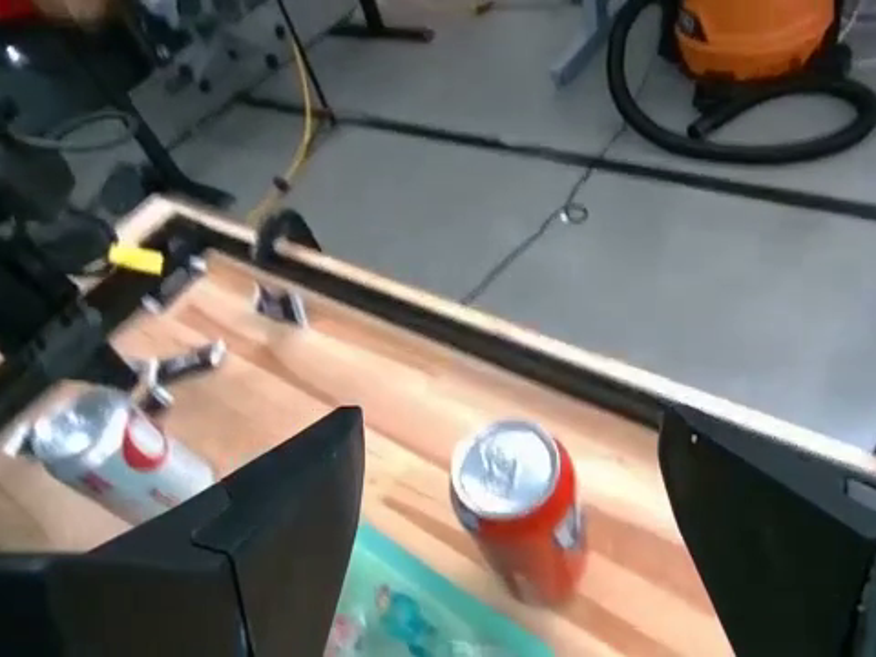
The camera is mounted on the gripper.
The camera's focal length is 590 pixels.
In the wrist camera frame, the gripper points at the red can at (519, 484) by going down.
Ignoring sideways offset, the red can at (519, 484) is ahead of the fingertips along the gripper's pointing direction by 145 millimetres.
